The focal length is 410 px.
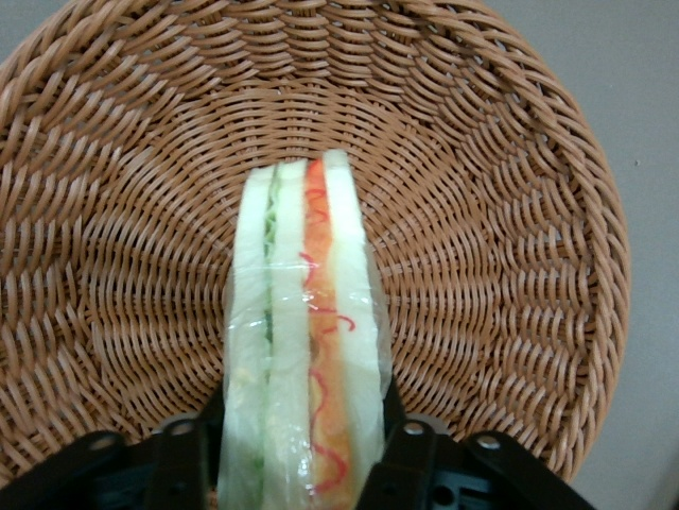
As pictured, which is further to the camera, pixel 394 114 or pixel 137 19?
pixel 394 114

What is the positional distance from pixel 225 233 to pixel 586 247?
0.554 feet

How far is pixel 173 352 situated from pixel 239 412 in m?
0.112

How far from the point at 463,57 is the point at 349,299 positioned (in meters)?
0.115

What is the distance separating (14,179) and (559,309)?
9.71 inches

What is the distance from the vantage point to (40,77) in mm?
159

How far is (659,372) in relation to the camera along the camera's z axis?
0.243 metres

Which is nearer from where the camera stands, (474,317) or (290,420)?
(290,420)

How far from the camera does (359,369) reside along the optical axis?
12.7 centimetres

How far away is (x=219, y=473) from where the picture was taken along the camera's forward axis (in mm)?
116

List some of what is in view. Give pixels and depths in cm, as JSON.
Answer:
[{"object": "sandwich", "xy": [301, 341], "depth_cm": 12.8}]

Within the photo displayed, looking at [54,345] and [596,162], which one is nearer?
[596,162]

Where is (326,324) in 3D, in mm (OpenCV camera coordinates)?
(-5, 20, 131)

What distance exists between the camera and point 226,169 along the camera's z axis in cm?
20.6

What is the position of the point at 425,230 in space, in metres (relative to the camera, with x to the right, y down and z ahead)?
(0.043, -0.016, 0.212)

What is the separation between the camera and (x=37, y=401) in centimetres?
18.9

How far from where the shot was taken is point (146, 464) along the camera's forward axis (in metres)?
0.103

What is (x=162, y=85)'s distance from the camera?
0.187m
